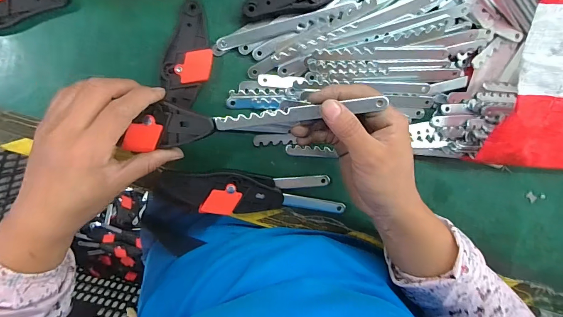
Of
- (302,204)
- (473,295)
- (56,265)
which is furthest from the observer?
(302,204)

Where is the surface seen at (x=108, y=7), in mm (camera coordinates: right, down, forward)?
(-175, -152, 318)

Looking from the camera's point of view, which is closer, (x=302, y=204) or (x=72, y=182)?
(x=72, y=182)

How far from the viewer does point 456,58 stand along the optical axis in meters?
0.35

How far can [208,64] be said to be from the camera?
1.072 ft

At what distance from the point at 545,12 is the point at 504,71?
0.09 meters

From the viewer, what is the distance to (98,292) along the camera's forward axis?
3.041 feet

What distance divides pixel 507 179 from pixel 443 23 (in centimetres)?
21.3

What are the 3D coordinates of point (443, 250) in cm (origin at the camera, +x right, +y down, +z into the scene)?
(14.9, 8.4, 28.9)

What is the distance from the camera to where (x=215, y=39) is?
0.33 meters

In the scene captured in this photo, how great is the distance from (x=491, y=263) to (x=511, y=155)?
0.15m

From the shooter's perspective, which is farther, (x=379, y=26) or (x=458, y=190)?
(x=458, y=190)

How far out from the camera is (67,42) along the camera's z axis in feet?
1.04

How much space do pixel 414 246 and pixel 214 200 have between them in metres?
0.20

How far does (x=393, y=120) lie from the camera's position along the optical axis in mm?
271

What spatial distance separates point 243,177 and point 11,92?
248mm

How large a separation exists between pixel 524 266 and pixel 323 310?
32.9 centimetres

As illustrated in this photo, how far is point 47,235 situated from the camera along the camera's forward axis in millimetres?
244

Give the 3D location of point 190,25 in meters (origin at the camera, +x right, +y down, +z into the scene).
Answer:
(-0.092, -0.134, 0.318)

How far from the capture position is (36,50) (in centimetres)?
31.4

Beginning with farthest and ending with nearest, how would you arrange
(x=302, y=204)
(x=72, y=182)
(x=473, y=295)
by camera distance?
(x=302, y=204) > (x=473, y=295) > (x=72, y=182)

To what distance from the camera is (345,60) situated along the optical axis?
1.075 feet

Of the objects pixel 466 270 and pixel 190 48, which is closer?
pixel 466 270
